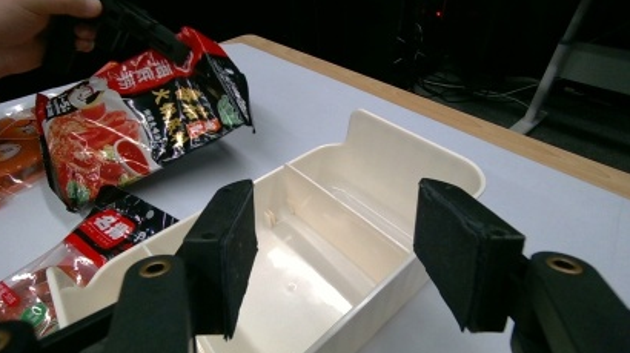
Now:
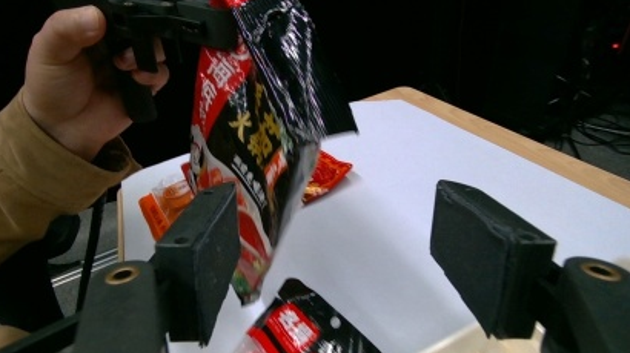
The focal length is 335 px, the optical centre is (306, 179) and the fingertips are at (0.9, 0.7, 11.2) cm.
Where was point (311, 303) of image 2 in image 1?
[127, 204]
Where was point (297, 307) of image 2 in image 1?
[115, 211]
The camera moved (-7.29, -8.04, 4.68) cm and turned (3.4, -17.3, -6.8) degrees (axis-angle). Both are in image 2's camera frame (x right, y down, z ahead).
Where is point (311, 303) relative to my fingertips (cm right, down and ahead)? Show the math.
Same point in image 1: (127, 204)
Lens distortion: small
Corrected for the turn = (127, 204) rotated by (-3.4, 17.3, 6.8) degrees = (239, 207)
Parallax in y = 207 - 303 = -96 px
Pixels from centre = 207 - 179 = 28 px
Depth = (focal length * move down - pixels from centre * move ahead) / parallax = (335 * (-8.04) - 28 * 4.68) / (-96) = (-2693.4 - 131.04) / (-96) = -2824.44 / (-96) = 29.4 cm
Right of the camera = (x - centre x) * depth / focal length = (311 - 306) * 29.4 / 335 = 0.4 cm
Down from the camera = (y - centre y) * depth / focal length = (303 - 179) * 29.4 / 335 = 10.9 cm
From the fingertips = (right, down, depth) - fingertips = (0.4, 10.9, 29.4) - (0.9, 0.7, 11.2) = (-0.5, 10.2, 18.2) cm
Would closing now pinch that exact spot? no
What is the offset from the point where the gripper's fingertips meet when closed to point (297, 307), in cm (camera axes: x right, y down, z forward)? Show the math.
Same point in image 1: (115, 211)
Lens distortion: small
Corrected for the turn = (115, 211) rotated by (-3.4, 17.3, 6.8) degrees = (228, 212)
Parallax in y = 212 - 307 = -95 px
Pixels from centre = 212 - 179 = 33 px
Depth = (focal length * move down - pixels from centre * move ahead) / parallax = (335 * (-8.04) - 33 * 4.68) / (-95) = (-2693.4 - 154.44) / (-95) = -2847.84 / (-95) = 30.0 cm
Right of the camera = (x - centre x) * depth / focal length = (297 - 306) * 30.0 / 335 = -0.8 cm
Down from the camera = (y - centre y) * depth / focal length = (307 - 179) * 30.0 / 335 = 11.5 cm
From the fingertips = (right, down, depth) - fingertips = (-0.8, 11.5, 30.0) - (0.9, 0.7, 11.2) = (-1.7, 10.8, 18.8) cm
Would closing now pinch that exact spot? no
